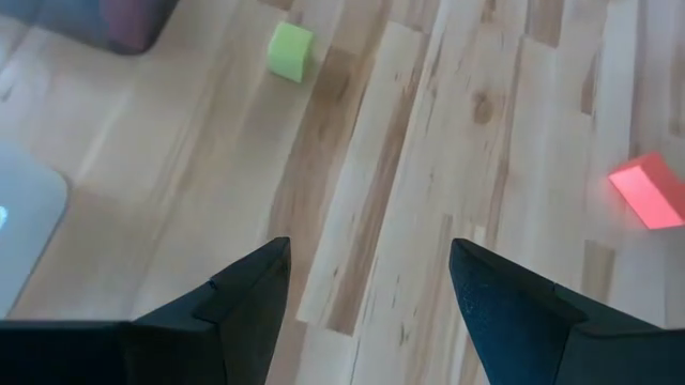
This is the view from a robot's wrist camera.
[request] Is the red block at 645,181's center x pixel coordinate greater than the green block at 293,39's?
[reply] Yes
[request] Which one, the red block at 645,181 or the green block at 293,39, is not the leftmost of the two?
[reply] The red block
